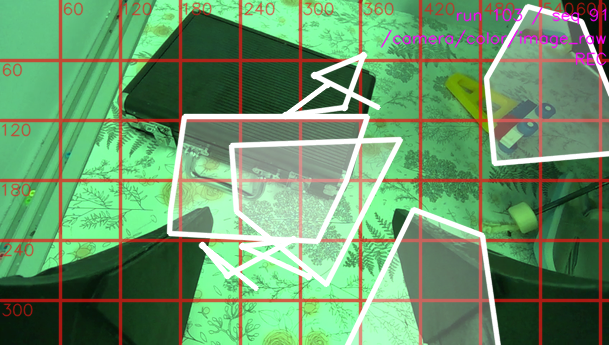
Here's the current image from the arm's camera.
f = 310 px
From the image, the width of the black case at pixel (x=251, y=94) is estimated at 29 cm.
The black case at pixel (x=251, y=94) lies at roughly 40 cm from the camera.
